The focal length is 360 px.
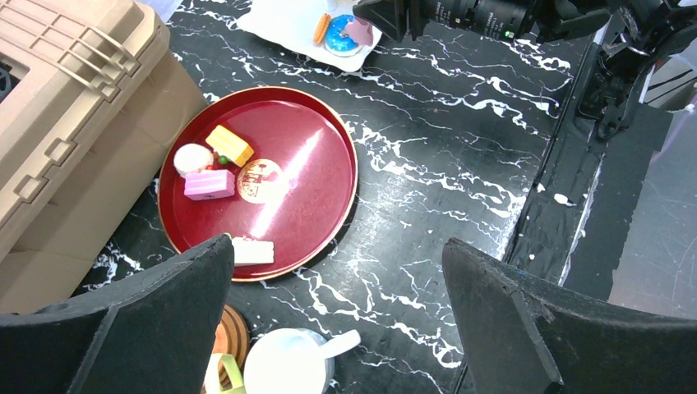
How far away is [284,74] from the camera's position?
59.5 centimetres

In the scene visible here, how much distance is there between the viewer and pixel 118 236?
543mm

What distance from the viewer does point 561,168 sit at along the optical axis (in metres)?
0.484

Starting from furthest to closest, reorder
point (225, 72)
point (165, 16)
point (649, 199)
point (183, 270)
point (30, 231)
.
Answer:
point (165, 16)
point (225, 72)
point (649, 199)
point (30, 231)
point (183, 270)

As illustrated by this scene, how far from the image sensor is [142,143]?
1.650ft

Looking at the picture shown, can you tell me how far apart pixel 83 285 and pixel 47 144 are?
24.6 centimetres

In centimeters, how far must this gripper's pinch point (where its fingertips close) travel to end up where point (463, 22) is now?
33.8

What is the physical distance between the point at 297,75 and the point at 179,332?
54.9 centimetres

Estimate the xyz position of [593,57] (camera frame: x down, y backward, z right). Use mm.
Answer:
(-213, -523, 375)

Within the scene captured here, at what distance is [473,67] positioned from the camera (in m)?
0.550

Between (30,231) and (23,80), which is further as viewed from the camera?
(30,231)

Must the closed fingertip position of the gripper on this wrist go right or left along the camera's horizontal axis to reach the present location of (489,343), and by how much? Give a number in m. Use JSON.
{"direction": "right", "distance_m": 0.045}

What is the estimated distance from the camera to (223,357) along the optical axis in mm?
388

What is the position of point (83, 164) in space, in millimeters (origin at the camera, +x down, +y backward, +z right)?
(-45, -436, -321)

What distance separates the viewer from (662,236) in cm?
43.7

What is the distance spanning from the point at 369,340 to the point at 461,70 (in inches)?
16.63

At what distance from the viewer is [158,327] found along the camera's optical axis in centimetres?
8.9

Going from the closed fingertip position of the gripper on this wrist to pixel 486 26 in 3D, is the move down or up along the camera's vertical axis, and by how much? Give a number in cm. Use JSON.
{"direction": "up", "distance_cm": 20.1}

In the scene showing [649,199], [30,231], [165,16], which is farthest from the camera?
[165,16]

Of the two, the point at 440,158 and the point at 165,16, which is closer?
the point at 440,158

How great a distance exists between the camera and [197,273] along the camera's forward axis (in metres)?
0.113

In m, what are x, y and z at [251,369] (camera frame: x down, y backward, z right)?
(0.178, -0.372, -0.096)

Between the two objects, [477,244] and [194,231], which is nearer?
[477,244]

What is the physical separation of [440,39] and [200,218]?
474 millimetres

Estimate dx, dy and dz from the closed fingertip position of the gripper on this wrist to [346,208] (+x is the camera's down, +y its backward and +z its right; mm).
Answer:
(-6, -341, 8)

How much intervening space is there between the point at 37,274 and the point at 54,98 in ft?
0.759

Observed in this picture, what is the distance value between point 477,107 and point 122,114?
0.489 meters
